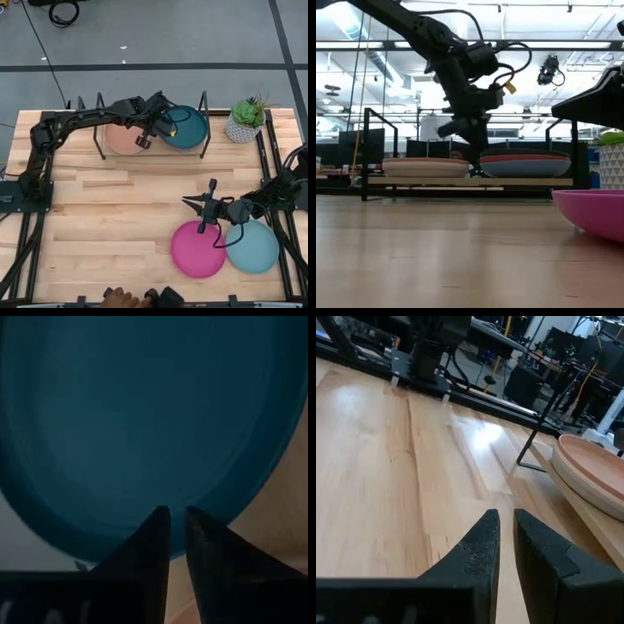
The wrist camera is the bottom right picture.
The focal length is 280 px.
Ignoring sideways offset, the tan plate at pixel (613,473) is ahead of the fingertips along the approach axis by 32.4 centimeters.
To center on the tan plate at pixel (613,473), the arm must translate right.
